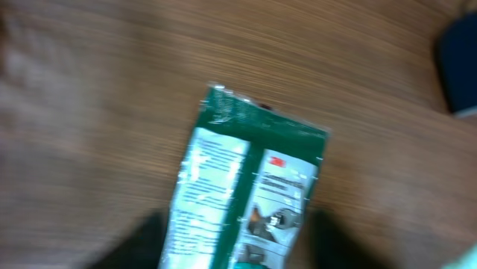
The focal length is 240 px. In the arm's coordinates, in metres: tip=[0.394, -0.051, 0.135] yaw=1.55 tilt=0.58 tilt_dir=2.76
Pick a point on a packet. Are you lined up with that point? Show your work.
Packet: pixel (250, 164)
Going straight down, the gripper lands at: (205, 183)
Error right in the picture: about 0.044 m
Error up in the picture: about 0.018 m
Picture right, in the arm's axes = (cos(yaw), sin(yaw)) = (cos(1.55), sin(1.55)) = (0.021, 1.000)
Picture up, in the arm's axes = (-sin(yaw), cos(yaw)) = (-1.000, 0.021)
Move = error right * picture right + error up * picture up = 0.044 * (0.021, 1.000) + 0.018 * (-1.000, 0.021) = (-0.017, 0.044) m
Goal = tip + move = (0.394, -0.051) + (-0.017, 0.044) = (0.377, -0.007) m
Distance to move = sqrt((-0.017)^2 + 0.044^2) = 0.047 m
Lined up (within 0.02 m)? 0.047 >= 0.02, so no
